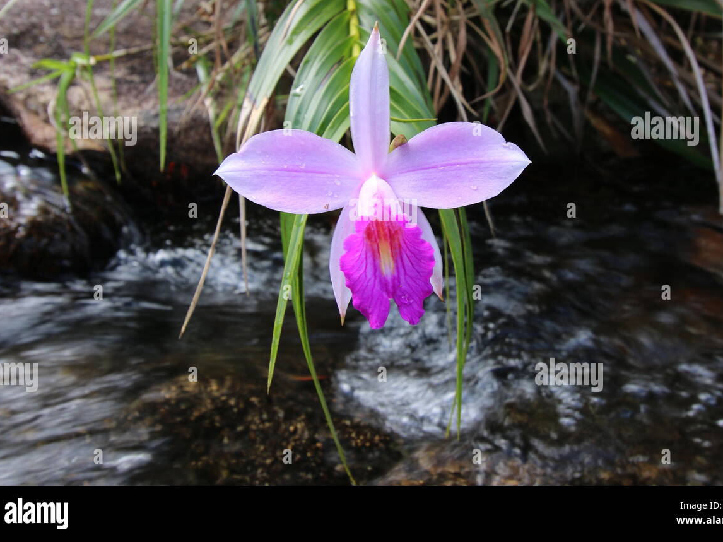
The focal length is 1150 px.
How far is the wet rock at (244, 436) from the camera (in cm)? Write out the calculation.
Endpoints: (128, 431), (392, 436)
True size ≈ 7.8 cm
Apparent size = √((392 − 128)² + (436 − 431)²) = 264 px
Depth = focal length × true size ÷ apparent size = 1150 × 7.8 ÷ 264 = 34.0 cm
